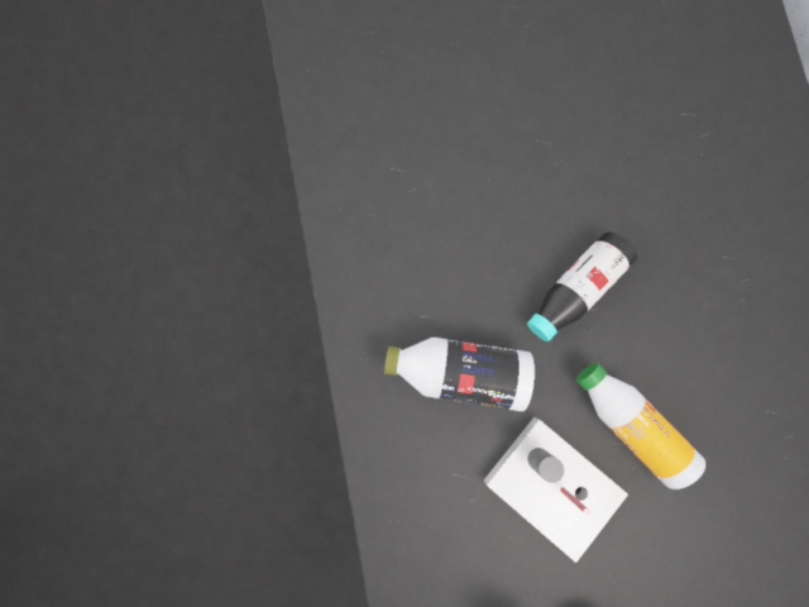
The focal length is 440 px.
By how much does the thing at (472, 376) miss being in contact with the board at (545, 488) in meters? About 0.026 m
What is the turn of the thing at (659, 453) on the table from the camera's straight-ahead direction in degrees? About 42 deg
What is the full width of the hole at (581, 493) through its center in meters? About 0.015 m
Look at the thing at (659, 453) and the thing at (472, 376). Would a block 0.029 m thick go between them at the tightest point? Yes
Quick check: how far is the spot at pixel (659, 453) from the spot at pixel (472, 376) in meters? About 0.211 m
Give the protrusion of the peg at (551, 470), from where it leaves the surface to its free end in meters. About 0.042 m
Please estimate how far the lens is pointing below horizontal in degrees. About 84 deg
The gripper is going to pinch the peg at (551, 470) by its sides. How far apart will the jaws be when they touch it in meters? About 0.026 m
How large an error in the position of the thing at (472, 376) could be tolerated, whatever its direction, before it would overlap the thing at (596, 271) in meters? About 0.025 m
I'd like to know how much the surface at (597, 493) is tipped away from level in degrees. About 0 deg
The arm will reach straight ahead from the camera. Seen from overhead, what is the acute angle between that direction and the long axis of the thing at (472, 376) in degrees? About 80 deg
